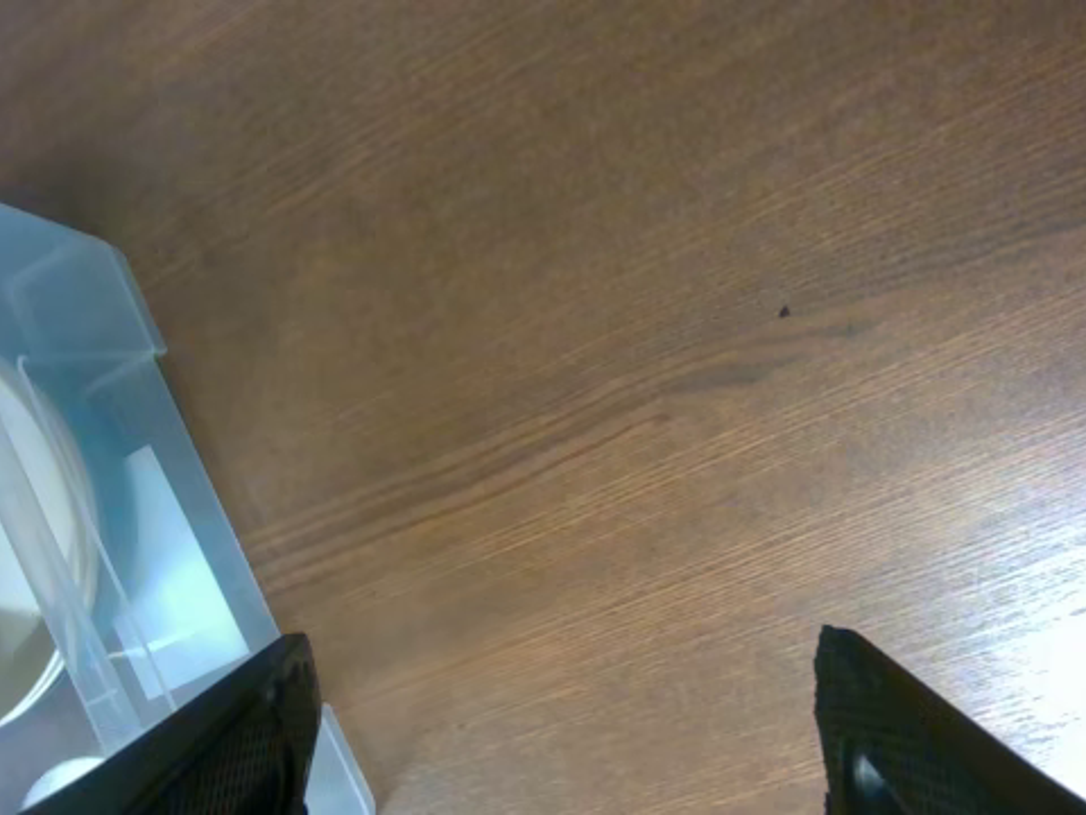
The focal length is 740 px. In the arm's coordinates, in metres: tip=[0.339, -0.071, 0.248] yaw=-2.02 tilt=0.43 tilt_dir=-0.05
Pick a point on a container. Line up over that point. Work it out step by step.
Container: at (10, 290)
Spot straight below the gripper: (648, 459)
Offset right in the image ~ -0.262 m
Offset up in the image ~ 0.074 m
Image right, in the arm's axes = (cos(yaw), sin(yaw)) = (cos(-2.02), sin(-2.02)) = (-0.434, -0.901)
Image up, in the arm's axes = (-sin(yaw), cos(yaw)) = (0.901, -0.434)
Move = offset right * image right + offset up * image up = -0.262 * (-0.434, -0.901) + 0.074 * (0.901, -0.434) = (0.180, 0.204) m
Target = tip + move = (0.339, -0.071) + (0.180, 0.204) = (0.519, 0.133) m
Distance to move = sqrt(0.180**2 + 0.204**2) = 0.272 m
Lined up already (within 0.02 m)? 0.272 >= 0.02, so no
